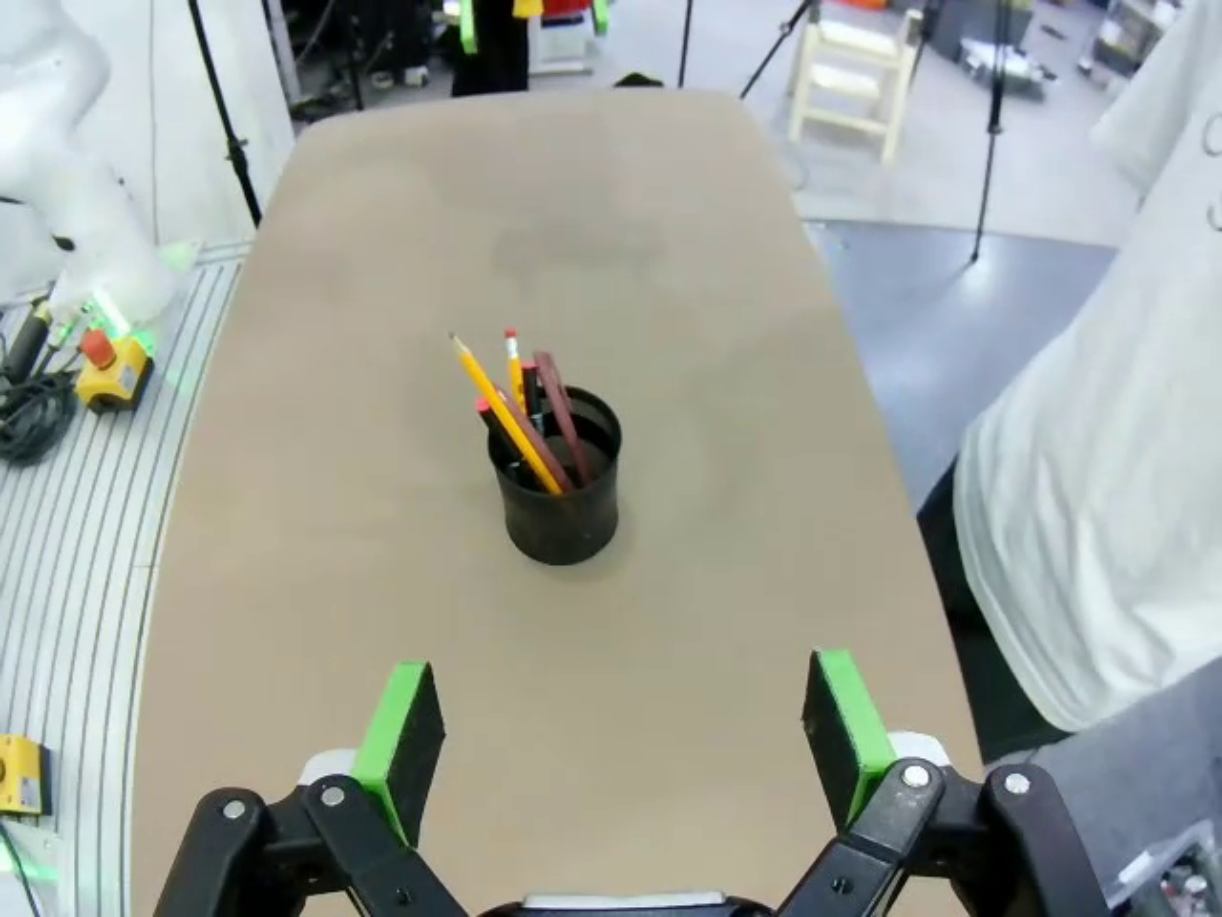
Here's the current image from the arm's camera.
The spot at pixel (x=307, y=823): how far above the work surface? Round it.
0.34 m.
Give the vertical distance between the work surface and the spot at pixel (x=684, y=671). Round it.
0.00 m.
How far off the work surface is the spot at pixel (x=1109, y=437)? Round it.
0.11 m.
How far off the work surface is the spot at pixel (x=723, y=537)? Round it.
0.00 m.
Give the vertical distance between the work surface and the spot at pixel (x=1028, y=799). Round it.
0.35 m.
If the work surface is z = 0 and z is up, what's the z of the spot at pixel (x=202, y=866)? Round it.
0.35 m.
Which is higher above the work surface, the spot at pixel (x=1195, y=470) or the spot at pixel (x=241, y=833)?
The spot at pixel (x=241, y=833).
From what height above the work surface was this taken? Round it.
0.45 m.
